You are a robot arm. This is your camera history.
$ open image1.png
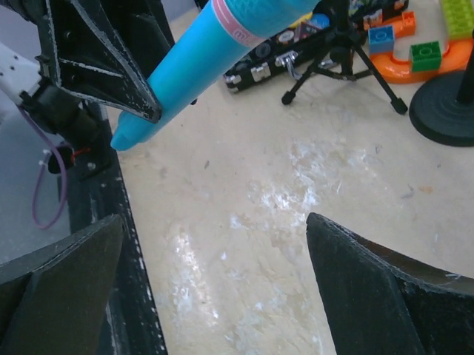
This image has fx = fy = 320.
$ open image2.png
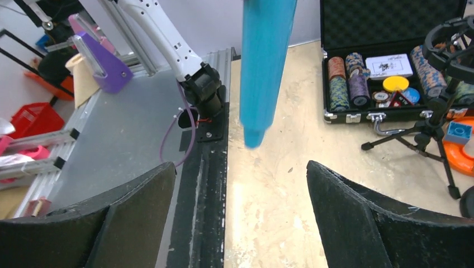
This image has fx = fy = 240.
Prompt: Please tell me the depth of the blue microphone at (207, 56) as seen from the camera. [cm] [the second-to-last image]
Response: 17.8 cm.

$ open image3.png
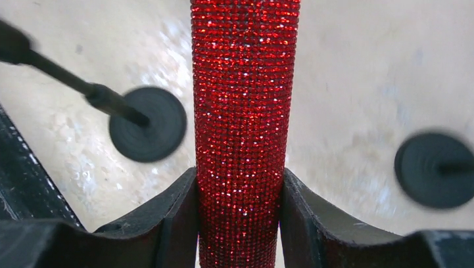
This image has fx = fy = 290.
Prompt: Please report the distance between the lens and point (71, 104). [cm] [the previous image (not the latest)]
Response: 241.6 cm.

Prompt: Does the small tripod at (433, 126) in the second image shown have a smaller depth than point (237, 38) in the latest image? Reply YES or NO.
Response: NO.

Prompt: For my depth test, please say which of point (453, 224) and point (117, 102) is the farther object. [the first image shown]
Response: Point (453, 224).

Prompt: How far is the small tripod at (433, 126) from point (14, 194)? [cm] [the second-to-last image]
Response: 107.0 cm.

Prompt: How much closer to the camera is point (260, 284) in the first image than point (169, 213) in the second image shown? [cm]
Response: 13.9 cm.

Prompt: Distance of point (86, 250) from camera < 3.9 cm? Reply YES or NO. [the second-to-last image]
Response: NO.

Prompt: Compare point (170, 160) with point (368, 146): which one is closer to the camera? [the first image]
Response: Point (368, 146).

